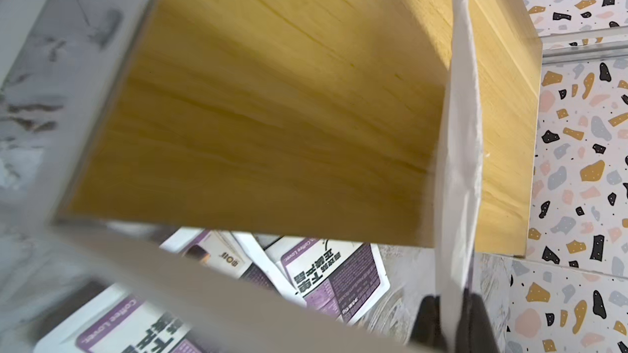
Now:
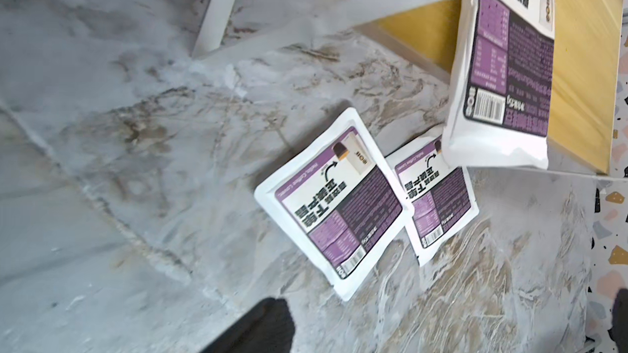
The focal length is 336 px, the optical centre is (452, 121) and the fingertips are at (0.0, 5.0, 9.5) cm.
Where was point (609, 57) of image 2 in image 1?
[527, 129]
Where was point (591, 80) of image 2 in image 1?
[511, 165]
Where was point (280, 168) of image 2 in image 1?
[87, 302]
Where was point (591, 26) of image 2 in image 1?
[510, 106]
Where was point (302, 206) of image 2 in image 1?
[126, 348]
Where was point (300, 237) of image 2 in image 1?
out of view
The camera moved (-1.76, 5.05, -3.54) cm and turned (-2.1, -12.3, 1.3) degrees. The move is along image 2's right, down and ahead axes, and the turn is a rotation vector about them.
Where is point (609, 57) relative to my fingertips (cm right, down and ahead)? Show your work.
Same point in image 1: (527, 129)
Lens distortion: small
Without the rotation = (527, 129) rotated by (2.1, 12.3, -1.3) degrees = (608, 114)
Disparity in y = 114 - 57 = 57 px
Pixels from centre = 114 - 121 = -7 px
Depth = (focal length * move down - pixels from centre * move ahead) / disparity = (336 * 5.05 - (-7) * (-3.54)) / 57 = (1696.8 - 24.78) / 57 = 1672.02 / 57 = 29.3 cm
Right of the camera: about 13.7 cm
Down from the camera: about -5.3 cm
Offset = (right, down, depth) - fingertips = (13.7, -5.3, 29.3) - (0.0, 5.0, 9.5) = (13.7, -10.3, 19.8) cm
Between the fingers? no
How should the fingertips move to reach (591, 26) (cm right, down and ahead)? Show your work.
Same point in image 1: (510, 106)
Lens distortion: small, but non-square pixels can throw off triangulation
Depth by eye: about 26.8 cm
Right of the camera: about 11.1 cm
Down from the camera: about -7.1 cm
Offset = (right, down, depth) - fingertips = (11.1, -7.1, 26.8) - (0.0, 5.0, 9.5) = (11.1, -12.1, 17.3) cm
Between the fingers? no
